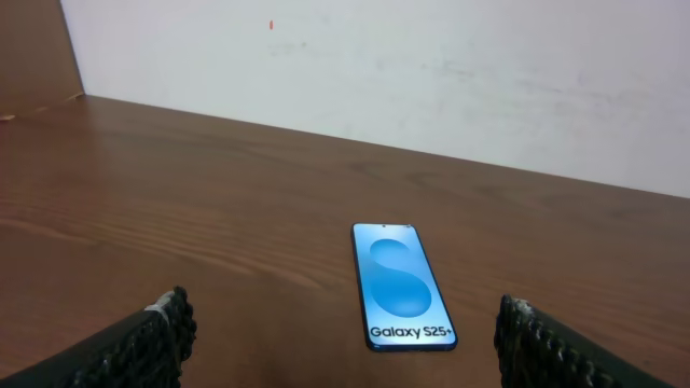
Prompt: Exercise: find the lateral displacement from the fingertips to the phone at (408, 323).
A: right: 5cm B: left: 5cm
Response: A

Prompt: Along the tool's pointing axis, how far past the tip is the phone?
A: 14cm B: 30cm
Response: A

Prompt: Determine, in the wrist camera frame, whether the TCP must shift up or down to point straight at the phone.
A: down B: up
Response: A

